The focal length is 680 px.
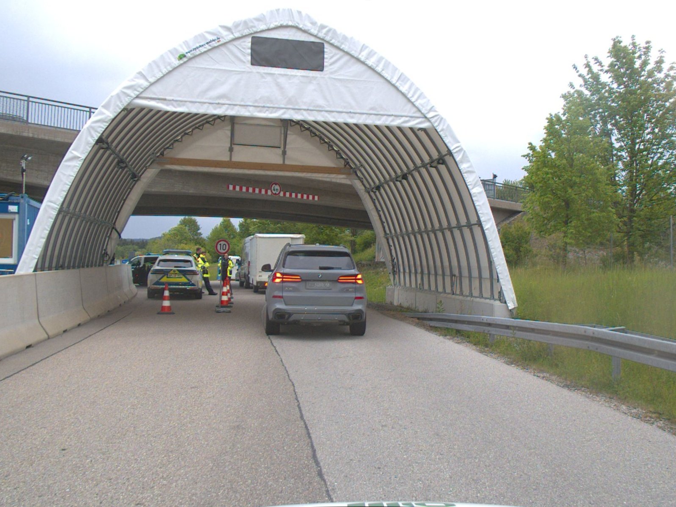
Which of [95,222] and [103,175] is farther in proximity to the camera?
[95,222]

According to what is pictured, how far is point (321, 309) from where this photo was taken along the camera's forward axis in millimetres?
12479

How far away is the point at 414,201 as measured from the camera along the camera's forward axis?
21.2 meters

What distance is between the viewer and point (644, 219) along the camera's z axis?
3152 centimetres

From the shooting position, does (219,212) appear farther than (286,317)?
Yes

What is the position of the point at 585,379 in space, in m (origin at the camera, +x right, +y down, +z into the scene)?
(3.40, 1.65, 9.25)

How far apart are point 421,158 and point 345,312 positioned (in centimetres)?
717

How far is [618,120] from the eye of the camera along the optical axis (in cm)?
3399

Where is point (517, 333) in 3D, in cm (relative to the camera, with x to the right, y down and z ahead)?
(298, 127, 1120)

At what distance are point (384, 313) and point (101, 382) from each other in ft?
41.9

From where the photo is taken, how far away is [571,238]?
80.3ft

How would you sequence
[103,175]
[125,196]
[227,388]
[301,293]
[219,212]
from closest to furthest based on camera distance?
[227,388]
[301,293]
[103,175]
[125,196]
[219,212]

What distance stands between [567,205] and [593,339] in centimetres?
1843

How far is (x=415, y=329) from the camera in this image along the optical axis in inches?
597

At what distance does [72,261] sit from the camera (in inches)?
717

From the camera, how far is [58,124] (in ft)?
97.2

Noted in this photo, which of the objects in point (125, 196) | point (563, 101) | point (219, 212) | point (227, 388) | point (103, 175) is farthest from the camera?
point (219, 212)

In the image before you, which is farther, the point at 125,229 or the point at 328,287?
the point at 125,229

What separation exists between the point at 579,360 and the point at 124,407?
738cm

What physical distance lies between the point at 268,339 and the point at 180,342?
1.59 m

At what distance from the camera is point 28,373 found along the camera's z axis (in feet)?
29.7

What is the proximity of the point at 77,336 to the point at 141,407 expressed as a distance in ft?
21.9

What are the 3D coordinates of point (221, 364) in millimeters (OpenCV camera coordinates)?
(-1642, 1496, 9741)
